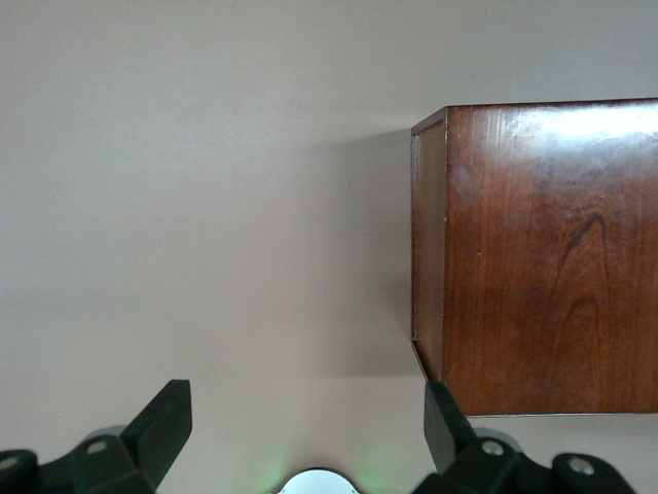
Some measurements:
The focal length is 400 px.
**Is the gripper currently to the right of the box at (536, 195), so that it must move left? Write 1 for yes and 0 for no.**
0

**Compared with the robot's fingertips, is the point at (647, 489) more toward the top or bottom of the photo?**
bottom

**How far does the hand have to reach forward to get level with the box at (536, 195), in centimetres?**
25.2 centimetres

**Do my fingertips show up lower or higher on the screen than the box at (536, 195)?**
lower

